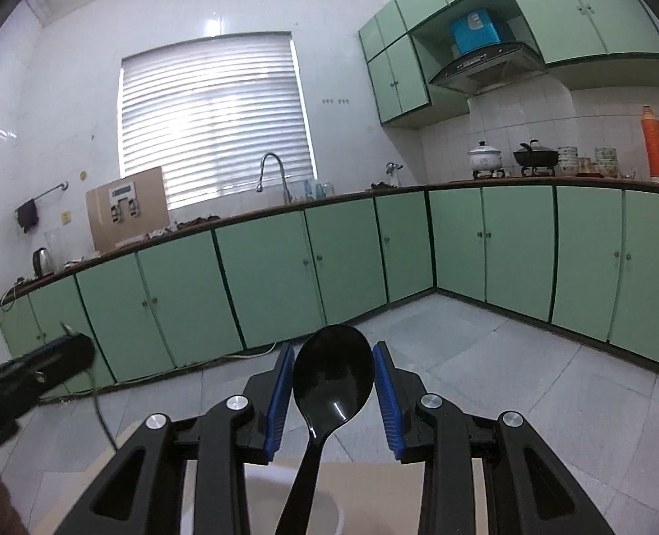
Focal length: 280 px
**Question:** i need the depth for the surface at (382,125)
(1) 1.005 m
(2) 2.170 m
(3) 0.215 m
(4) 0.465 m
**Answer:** 2

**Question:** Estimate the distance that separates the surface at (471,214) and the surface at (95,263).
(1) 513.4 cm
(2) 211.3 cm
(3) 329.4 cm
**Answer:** 2

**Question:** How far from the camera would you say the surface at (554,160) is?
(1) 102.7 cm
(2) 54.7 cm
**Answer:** 1

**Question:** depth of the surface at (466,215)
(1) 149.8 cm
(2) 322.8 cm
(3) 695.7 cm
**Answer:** 1

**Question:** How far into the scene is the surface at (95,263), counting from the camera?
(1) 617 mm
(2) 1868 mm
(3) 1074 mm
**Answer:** 3

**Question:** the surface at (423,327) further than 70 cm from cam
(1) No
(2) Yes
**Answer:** 2

